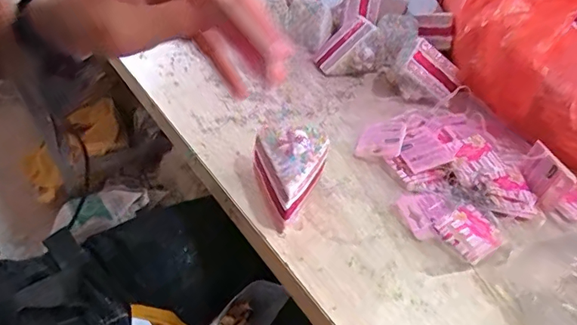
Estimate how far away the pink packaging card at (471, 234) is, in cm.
40.1
